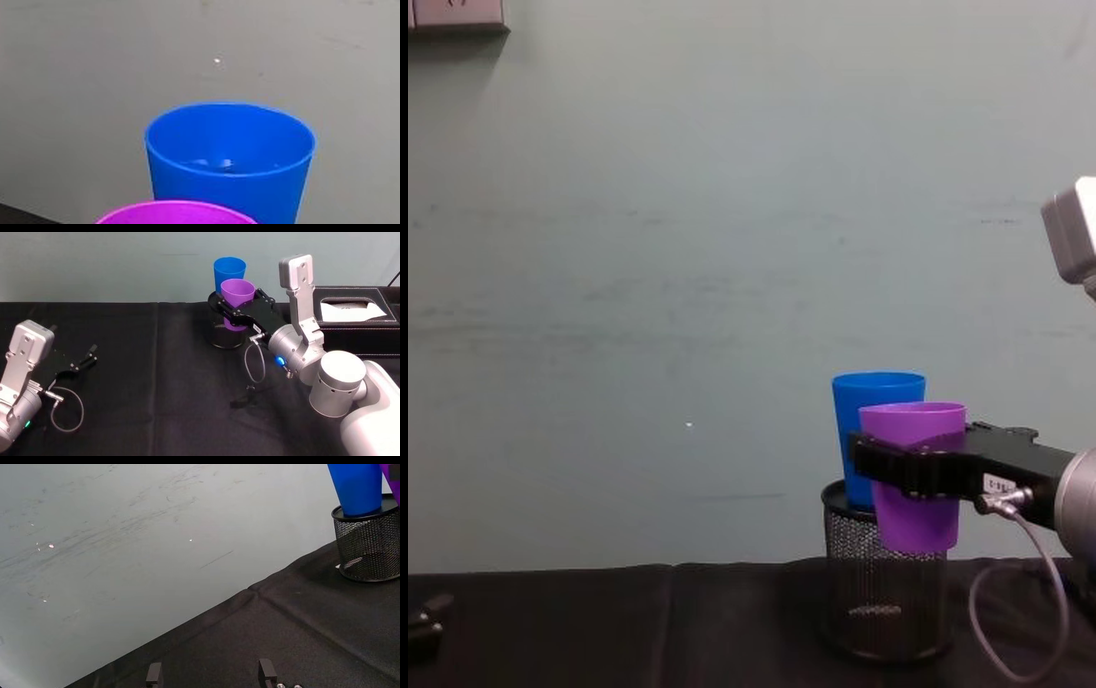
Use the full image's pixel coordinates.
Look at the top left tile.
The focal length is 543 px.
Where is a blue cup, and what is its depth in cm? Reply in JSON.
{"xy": [231, 155], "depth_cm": 23.2}
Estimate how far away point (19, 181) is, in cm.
91.9
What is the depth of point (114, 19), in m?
0.695
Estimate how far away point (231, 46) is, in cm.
63.5
